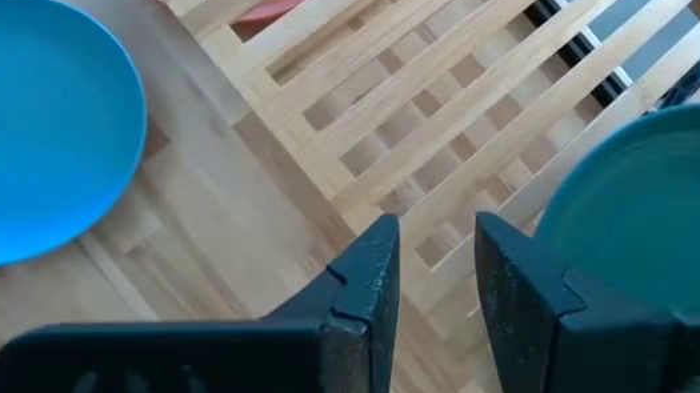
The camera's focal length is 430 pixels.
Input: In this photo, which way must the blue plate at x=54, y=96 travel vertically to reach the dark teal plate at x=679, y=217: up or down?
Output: down
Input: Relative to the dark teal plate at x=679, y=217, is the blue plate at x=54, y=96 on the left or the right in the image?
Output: left
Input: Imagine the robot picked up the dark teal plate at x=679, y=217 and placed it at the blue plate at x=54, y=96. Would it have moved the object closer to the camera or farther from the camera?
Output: farther
